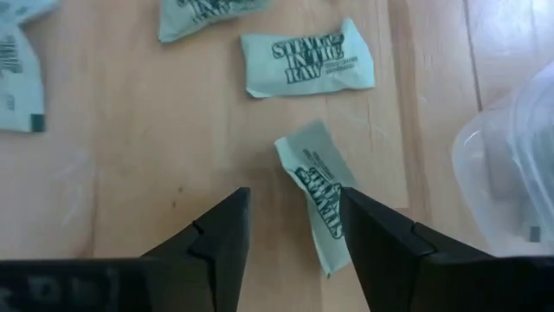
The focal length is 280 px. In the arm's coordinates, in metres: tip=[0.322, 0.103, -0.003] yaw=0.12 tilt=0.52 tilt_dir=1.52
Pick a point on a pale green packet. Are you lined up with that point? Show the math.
Pale green packet: pixel (318, 64)
Where the gripper would land: (297, 202)
Error right in the picture ≈ 0.008 m
Error up in the picture ≈ 0.059 m
Picture right, in the arm's axes = (cos(yaw), sin(yaw)) = (cos(0.12), sin(0.12)) = (0.993, 0.120)
Picture up, in the arm's axes = (-sin(yaw), cos(yaw)) = (-0.120, 0.993)
Move = error right · picture right + error up · picture up = 0.008 · (0.993, 0.120) + 0.059 · (-0.120, 0.993) = (0.001, 0.060) m
Target = tip + move = (0.322, 0.103) + (0.001, 0.060) = (0.323, 0.163) m
Length of the move = √(0.001² + 0.060²) = 0.060 m
Lined up (within 0.02 m)? 0.060 ≥ 0.02, so no
